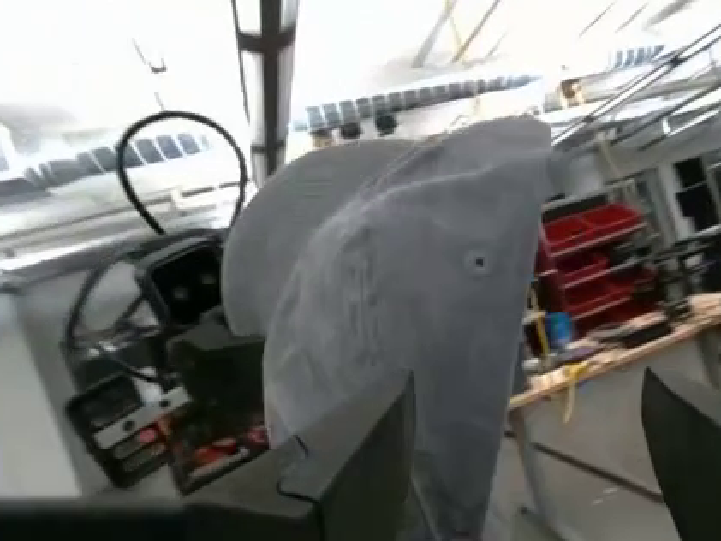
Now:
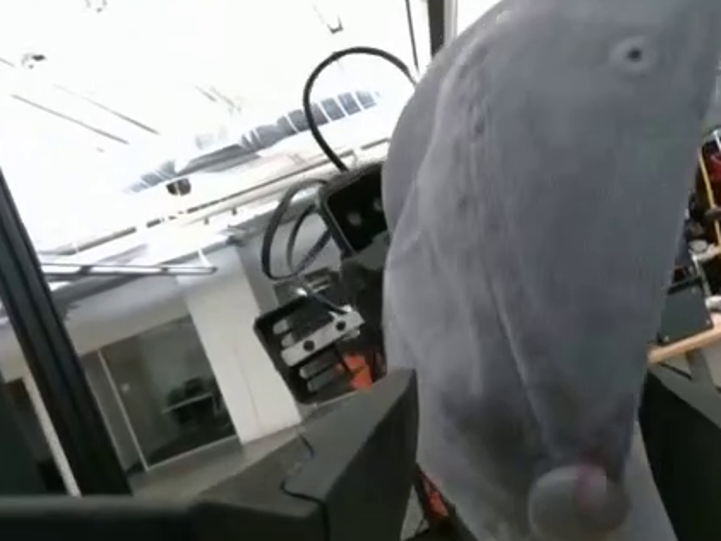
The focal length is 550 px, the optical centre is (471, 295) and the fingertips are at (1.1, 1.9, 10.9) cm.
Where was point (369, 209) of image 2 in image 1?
[196, 283]
